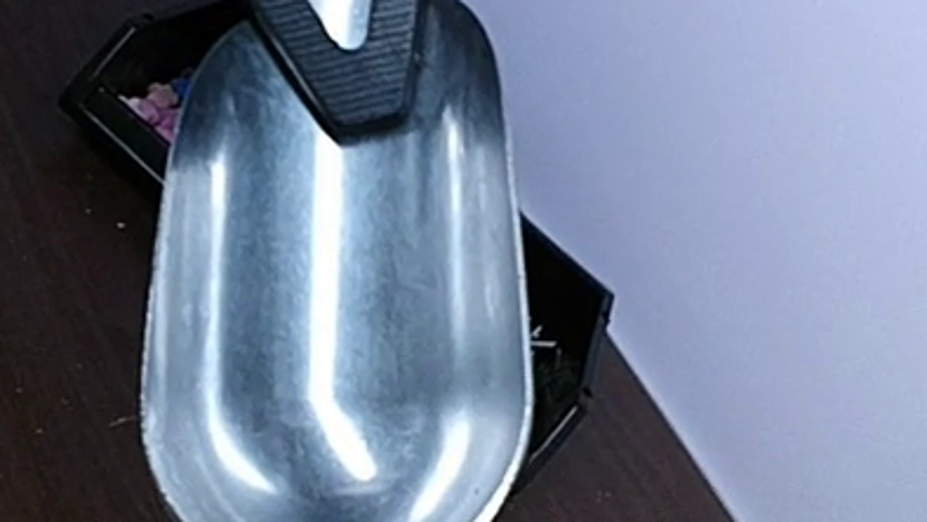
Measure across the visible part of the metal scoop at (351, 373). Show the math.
True size ~ 6.3 cm
Edges: (145, 389), (527, 361)
Apparent size = sqrt((527 - 145)**2 + (389 - 361)**2) = 383 px
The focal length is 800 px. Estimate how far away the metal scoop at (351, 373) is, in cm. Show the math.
Distance from the camera = focal length * true size / apparent size = 800 * 6.3 / 383 = 13.2 cm
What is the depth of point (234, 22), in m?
0.594
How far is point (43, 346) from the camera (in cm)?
37.3
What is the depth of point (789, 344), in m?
0.586
